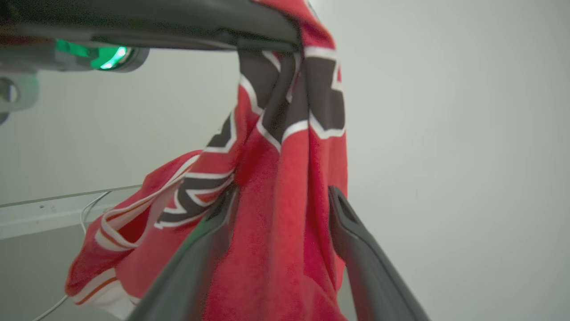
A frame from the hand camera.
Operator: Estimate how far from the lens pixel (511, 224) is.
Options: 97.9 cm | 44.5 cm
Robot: 44.5 cm
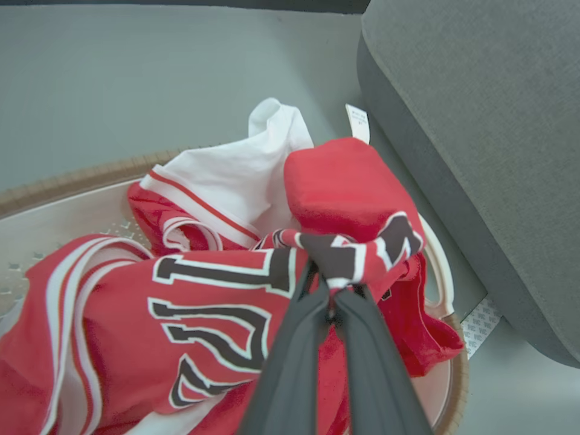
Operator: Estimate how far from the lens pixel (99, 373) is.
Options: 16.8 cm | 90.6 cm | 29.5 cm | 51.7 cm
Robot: 16.8 cm
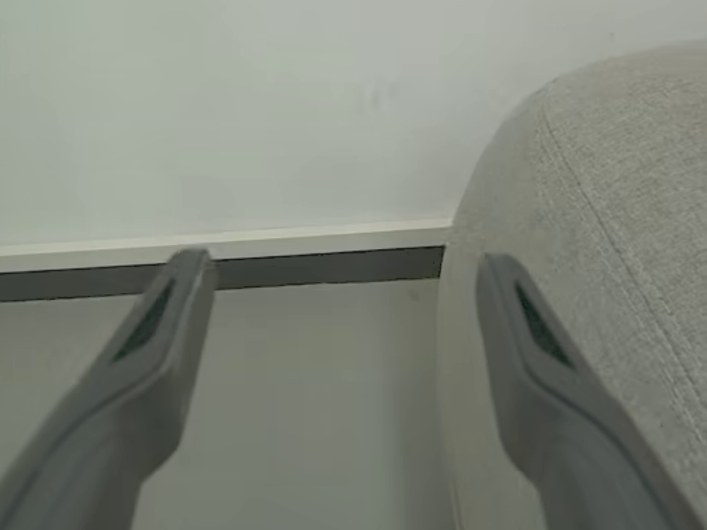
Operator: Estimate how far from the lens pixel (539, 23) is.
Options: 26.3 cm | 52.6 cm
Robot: 52.6 cm
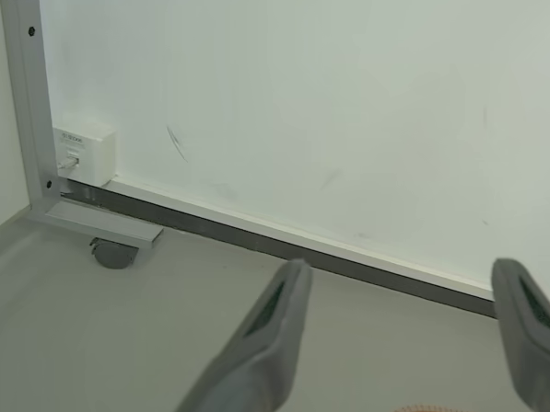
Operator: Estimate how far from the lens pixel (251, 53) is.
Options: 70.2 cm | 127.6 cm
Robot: 70.2 cm
